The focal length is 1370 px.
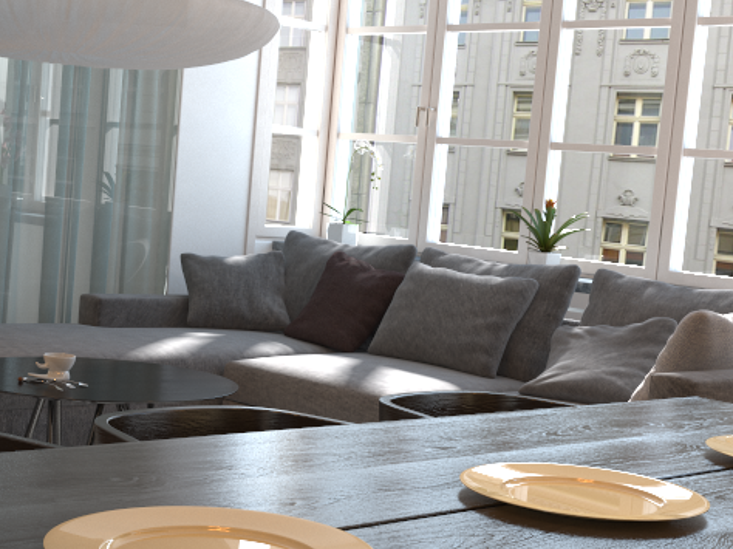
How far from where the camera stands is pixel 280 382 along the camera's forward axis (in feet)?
16.5

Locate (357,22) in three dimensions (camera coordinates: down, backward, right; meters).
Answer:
(-8.00, -43.96, -0.26)

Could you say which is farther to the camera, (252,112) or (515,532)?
(252,112)

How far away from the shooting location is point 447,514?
1.80m

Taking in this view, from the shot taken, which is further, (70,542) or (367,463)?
(367,463)

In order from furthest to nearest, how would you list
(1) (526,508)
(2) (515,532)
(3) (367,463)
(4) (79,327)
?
(4) (79,327)
(3) (367,463)
(1) (526,508)
(2) (515,532)

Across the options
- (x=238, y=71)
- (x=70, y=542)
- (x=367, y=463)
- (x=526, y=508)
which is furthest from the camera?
(x=238, y=71)

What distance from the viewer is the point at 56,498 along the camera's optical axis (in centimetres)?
169

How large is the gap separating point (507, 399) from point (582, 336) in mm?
1927

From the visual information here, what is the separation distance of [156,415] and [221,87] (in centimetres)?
432

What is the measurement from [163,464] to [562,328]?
3.25 m

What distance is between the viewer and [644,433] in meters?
2.59

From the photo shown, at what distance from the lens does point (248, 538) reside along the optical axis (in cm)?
157

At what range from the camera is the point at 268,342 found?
5673 millimetres

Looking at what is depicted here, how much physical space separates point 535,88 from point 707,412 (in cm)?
337

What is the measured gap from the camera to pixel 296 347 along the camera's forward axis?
5.66 meters

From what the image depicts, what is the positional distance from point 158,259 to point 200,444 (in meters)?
4.39

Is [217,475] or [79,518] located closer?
[79,518]

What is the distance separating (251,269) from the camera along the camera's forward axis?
20.2 ft

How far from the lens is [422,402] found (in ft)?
9.64

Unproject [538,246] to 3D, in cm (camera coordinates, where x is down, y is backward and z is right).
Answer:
(-12, -585, 74)

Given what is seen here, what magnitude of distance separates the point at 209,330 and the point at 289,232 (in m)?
0.75

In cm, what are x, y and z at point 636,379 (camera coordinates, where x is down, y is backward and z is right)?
(36, -460, 91)
